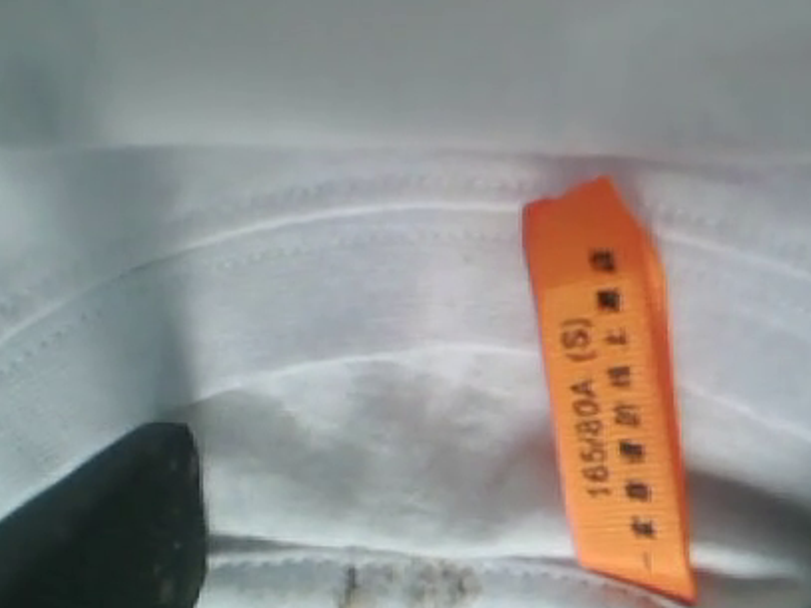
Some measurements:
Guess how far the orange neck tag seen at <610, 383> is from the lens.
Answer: 10.6 centimetres
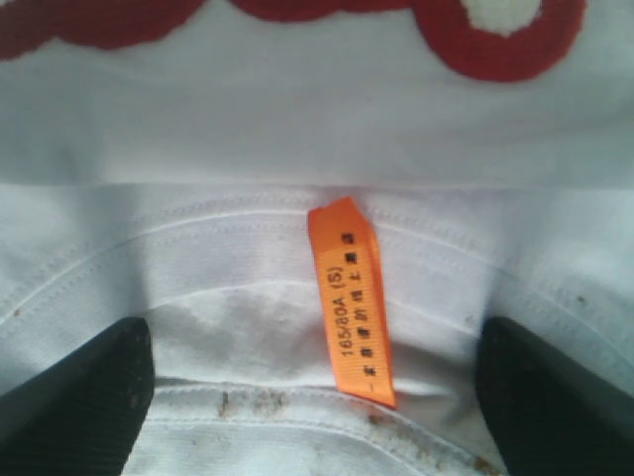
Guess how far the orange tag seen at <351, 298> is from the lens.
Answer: 10.6 centimetres
